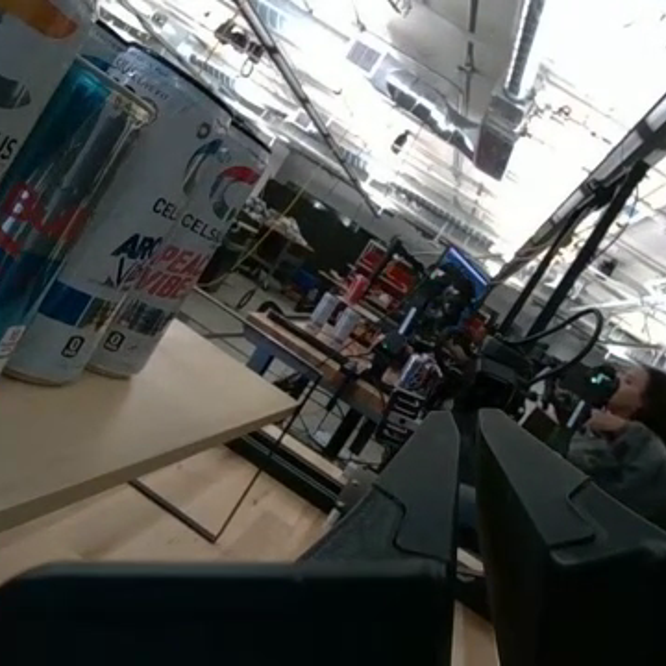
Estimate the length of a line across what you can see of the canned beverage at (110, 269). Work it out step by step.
Physical span ≈ 15.4 cm
Edge pixels: (71, 381), (179, 75)
Span in pixels = √((179 - 71)² + (381 - 75)²) = 324 px
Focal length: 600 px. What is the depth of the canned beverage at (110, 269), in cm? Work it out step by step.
Depth = focal length · physical span / span in pixels = 600 · 15.4 / 324 = 28.5 cm
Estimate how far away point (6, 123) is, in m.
0.174
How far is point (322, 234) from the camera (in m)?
5.341
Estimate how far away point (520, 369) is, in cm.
65.7
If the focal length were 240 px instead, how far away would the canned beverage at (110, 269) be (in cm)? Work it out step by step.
Depth = focal length · physical span / span in pixels = 240 · 15.4 / 324 = 11.4 cm
